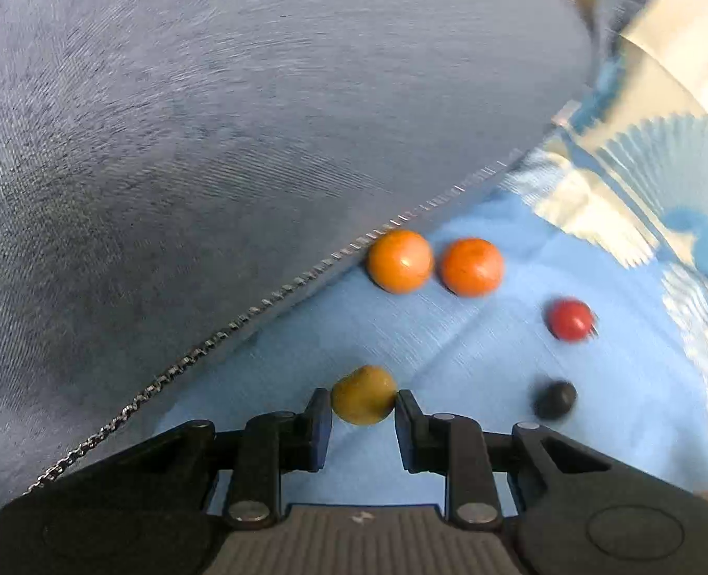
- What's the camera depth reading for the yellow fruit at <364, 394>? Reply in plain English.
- The image puts the yellow fruit at <364, 394> at a depth of 0.14 m.
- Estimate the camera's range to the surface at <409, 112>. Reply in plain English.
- From where the picture was taken, the surface at <409, 112> is about 0.14 m away.
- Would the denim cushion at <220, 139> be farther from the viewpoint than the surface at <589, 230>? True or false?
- false
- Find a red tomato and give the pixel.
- <569, 319>
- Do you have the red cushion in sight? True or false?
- false
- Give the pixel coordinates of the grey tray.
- I can't answer that: there isn't a grey tray in the photo.
